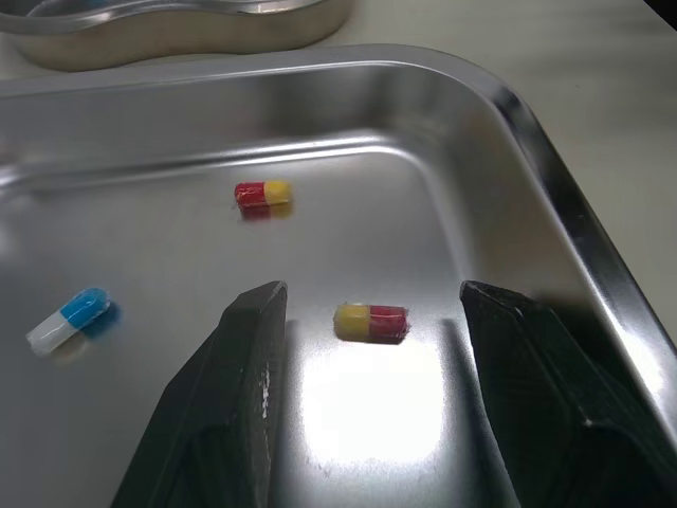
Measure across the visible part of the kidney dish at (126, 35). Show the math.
Actual span ≈ 13.2 cm
Endpoints: (10, 35), (327, 35)
Apparent span = 327 - 10 = 317 px
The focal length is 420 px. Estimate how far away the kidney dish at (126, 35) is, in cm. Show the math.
Distance from the camera = focal length × actual span / apparent span = 420 × 13.2 / 317 = 17.5 cm
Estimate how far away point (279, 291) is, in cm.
10.9
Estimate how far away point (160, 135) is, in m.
0.142
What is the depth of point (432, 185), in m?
0.138
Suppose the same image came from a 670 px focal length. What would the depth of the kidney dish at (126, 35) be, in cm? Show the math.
Distance from the camera = focal length × actual span / apparent span = 670 × 13.2 / 317 = 27.9 cm
